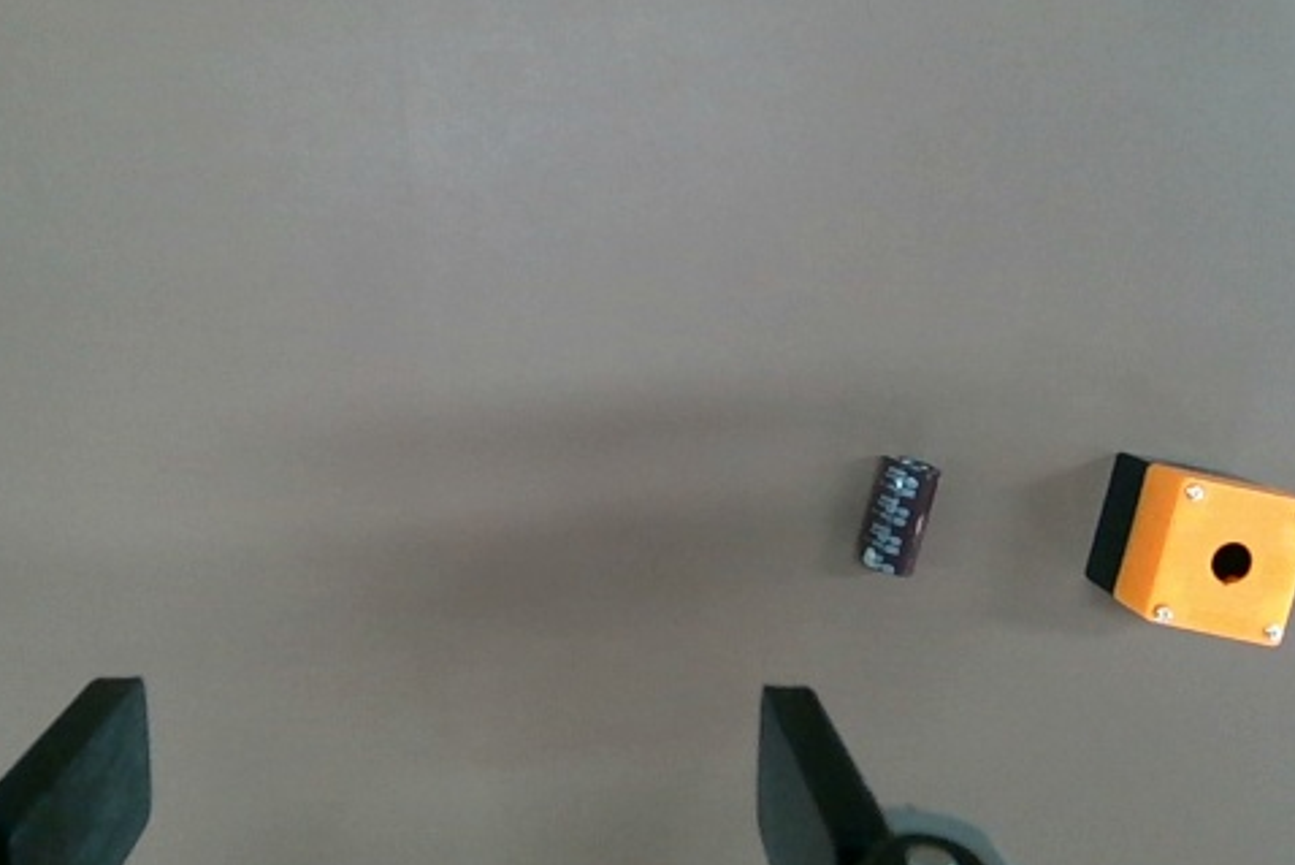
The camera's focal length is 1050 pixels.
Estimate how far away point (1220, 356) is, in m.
0.58
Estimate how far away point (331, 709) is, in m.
0.61
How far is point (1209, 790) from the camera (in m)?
0.61
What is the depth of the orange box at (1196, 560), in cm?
54.2
